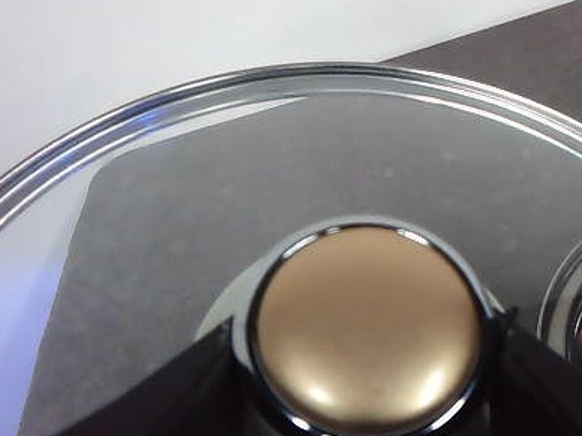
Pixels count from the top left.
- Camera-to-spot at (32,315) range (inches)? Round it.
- 33 inches
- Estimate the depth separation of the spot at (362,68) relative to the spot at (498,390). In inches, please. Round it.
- 3 inches
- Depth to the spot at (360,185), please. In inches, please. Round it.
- 28 inches
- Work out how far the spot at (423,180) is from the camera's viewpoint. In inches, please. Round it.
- 26 inches
